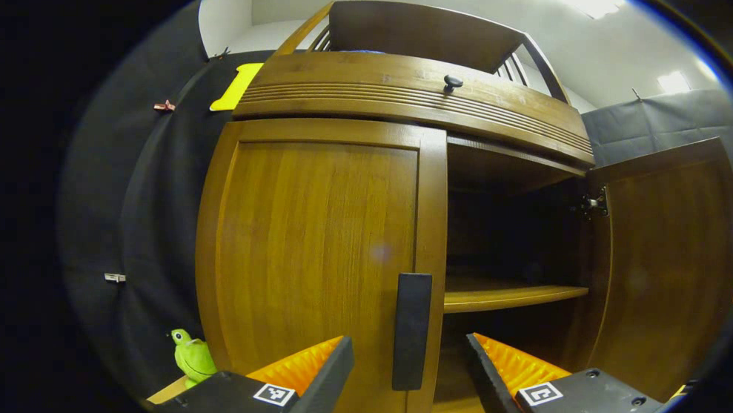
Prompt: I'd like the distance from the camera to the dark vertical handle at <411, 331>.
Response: Estimated at 0.194 meters.

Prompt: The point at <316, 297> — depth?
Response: Its depth is about 0.223 meters.

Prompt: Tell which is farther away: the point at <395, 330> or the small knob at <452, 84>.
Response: The small knob at <452, 84> sits farther back.

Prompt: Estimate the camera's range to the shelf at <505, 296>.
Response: Its depth is about 0.249 meters.

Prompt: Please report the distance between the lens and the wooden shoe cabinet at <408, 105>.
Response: Depth: 0.267 meters.

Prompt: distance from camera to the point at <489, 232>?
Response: I'd estimate 0.573 meters.

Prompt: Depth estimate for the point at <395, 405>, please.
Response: It's roughly 0.191 meters from the lens.

